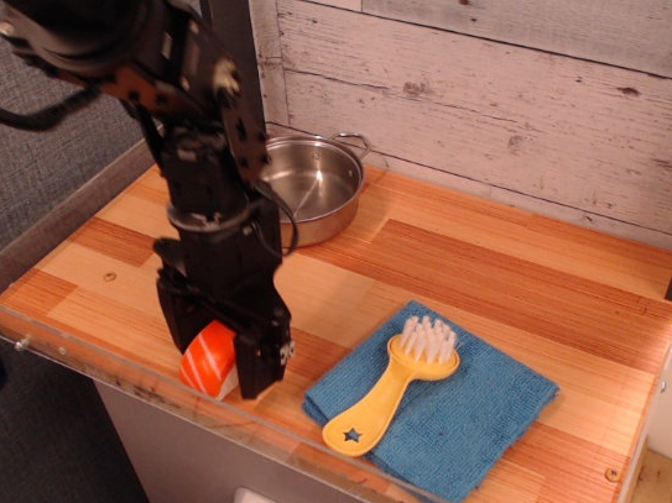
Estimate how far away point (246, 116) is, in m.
0.343
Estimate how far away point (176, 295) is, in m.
0.419
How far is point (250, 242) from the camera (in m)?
0.387
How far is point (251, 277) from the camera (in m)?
0.400
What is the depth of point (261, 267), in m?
0.403
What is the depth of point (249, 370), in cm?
39.6
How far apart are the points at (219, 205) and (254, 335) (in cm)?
7.1
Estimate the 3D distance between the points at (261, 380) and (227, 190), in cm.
11.5
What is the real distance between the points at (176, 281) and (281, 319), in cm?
8.3
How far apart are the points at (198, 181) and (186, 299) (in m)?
0.101
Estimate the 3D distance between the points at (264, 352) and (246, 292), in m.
0.033
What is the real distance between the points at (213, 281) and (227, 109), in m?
0.096
